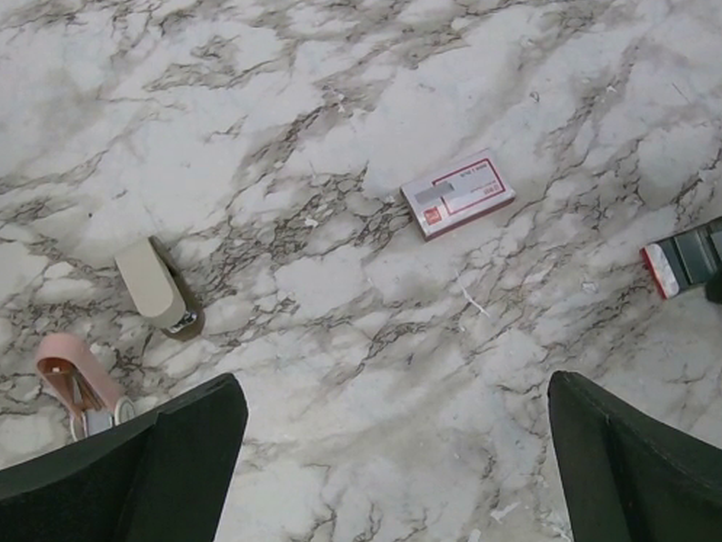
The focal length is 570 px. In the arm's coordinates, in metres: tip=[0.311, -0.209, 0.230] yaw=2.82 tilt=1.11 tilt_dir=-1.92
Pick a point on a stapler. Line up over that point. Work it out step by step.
Stapler: at (164, 300)
Spot straight below the gripper: (391, 424)
Gap right in the picture ≈ -0.128 m
Gap up in the picture ≈ 0.066 m
Picture right, in the arm's axes = (cos(yaw), sin(yaw)) = (cos(2.82), sin(2.82)) = (-0.949, 0.316)
Picture up, in the arm's axes = (-sin(yaw), cos(yaw)) = (-0.316, -0.949)
Move = gap right * picture right + gap up * picture up = -0.128 * (-0.949, 0.316) + 0.066 * (-0.316, -0.949) = (0.101, -0.103) m
New position = tip + move = (0.311, -0.209) + (0.101, -0.103) = (0.412, -0.312) m
Length of the move = sqrt(0.101^2 + (-0.103)^2) = 0.144 m
Lined up already (within 0.02 m)? 0.144 >= 0.02, so no
